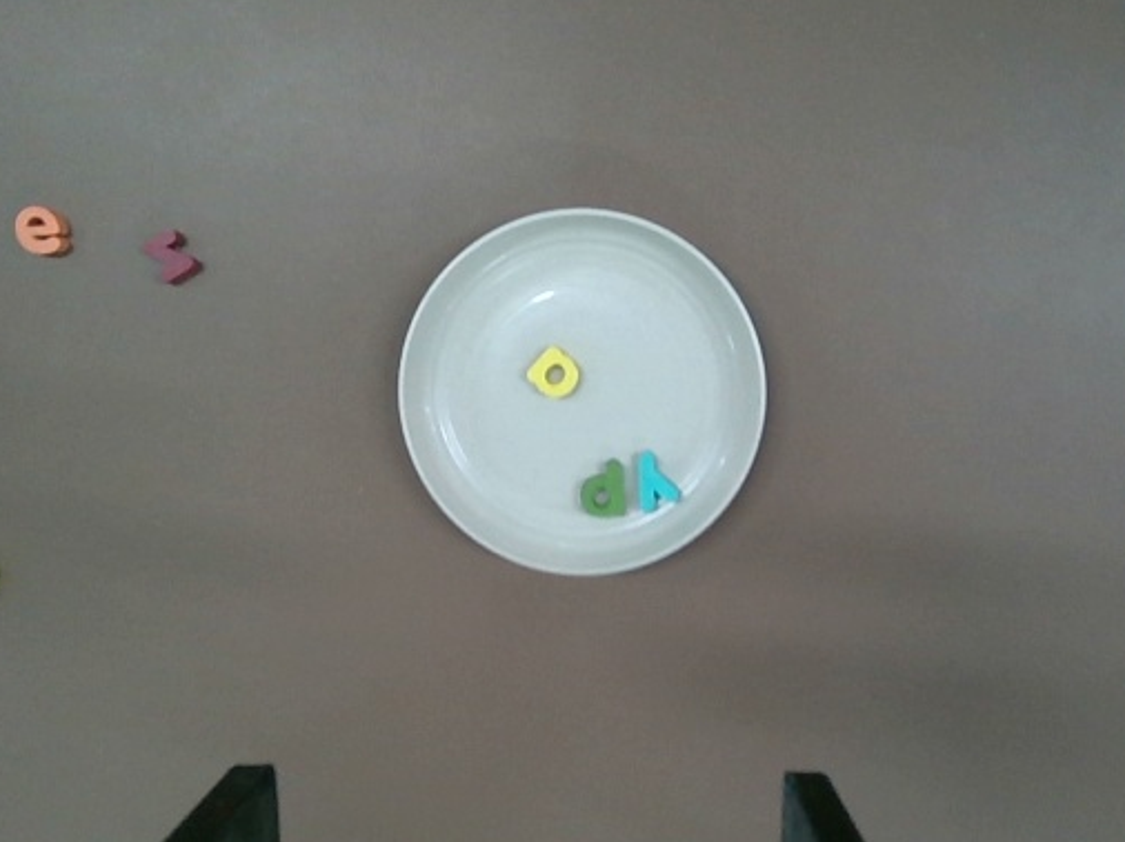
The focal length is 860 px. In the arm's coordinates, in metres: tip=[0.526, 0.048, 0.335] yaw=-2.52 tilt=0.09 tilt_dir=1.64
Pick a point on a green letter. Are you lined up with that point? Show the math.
Green letter: at (608, 489)
Where the gripper would land: (596, 470)
Error right in the picture ≈ 0.006 m
Error up in the picture ≈ -0.010 m
Picture right, in the arm's axes = (cos(yaw), sin(yaw)) = (cos(-2.52), sin(-2.52)) = (-0.813, -0.582)
Picture up, in the arm's axes = (-sin(yaw), cos(yaw)) = (0.582, -0.813)
Move = error right × picture right + error up × picture up = 0.006 × (-0.813, -0.582) + (-0.010) × (0.582, -0.813) = (-0.011, 0.005) m
Goal = tip + move = (0.526, 0.048) + (-0.011, 0.005) = (0.515, 0.053) m
Distance to move = √((-0.011)² + 0.005²) = 0.012 m
Lined up (within 0.02 m)? 0.012 < 0.02, so yes
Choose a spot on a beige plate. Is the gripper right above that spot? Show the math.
Beige plate: at (461, 438)
Where the gripper would land: (596, 470)
Error right in the picture ≈ -0.076 m
Error up in the picture ≈ 0.019 m
Picture right, in the arm's axes = (cos(yaw), sin(yaw)) = (cos(-2.52), sin(-2.52)) = (-0.813, -0.582)
Picture up, in the arm's axes = (-sin(yaw), cos(yaw)) = (0.582, -0.813)
Move = error right × picture right + error up × picture up = -0.076 × (-0.813, -0.582) + 0.019 × (0.582, -0.813) = (0.073, 0.029) m
Goal = tip + move = (0.526, 0.048) + (0.073, 0.029) = (0.599, 0.077) m
Distance to move = √(0.073² + 0.029²) = 0.079 m
Lined up (within 0.02 m)? 0.079 ≥ 0.02, so no
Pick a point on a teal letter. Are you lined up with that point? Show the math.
Teal letter: at (652, 480)
Where the gripper would land: (596, 470)
Error right in the picture ≈ 0.032 m
Error up in the picture ≈ -0.005 m
Picture right, in the arm's axes = (cos(yaw), sin(yaw)) = (cos(-2.52), sin(-2.52)) = (-0.813, -0.582)
Picture up, in the arm's axes = (-sin(yaw), cos(yaw)) = (0.582, -0.813)
Move = error right × picture right + error up × picture up = 0.032 × (-0.813, -0.582) + (-0.005) × (0.582, -0.813) = (-0.029, -0.015) m
Goal = tip + move = (0.526, 0.048) + (-0.029, -0.015) = (0.497, 0.033) m
Distance to move = √((-0.029)² + (-0.015)²) = 0.033 m
Lined up (within 0.02 m)? 0.033 ≥ 0.02, so no
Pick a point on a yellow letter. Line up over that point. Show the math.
Yellow letter: at (556, 374)
Where the gripper would land: (596, 470)
Error right in the picture ≈ -0.022 m
Error up in the picture ≈ 0.055 m
Picture right, in the arm's axes = (cos(yaw), sin(yaw)) = (cos(-2.52), sin(-2.52)) = (-0.813, -0.582)
Picture up, in the arm's axes = (-sin(yaw), cos(yaw)) = (0.582, -0.813)
Move = error right × picture right + error up × picture up = -0.022 × (-0.813, -0.582) + 0.055 × (0.582, -0.813) = (0.050, -0.032) m
Goal = tip + move = (0.526, 0.048) + (0.050, -0.032) = (0.576, 0.016) m
Distance to move = √(0.050² + (-0.032)²) = 0.059 m
Lined up before the move (within 0.02 m)? 0.059 ≥ 0.02, so no
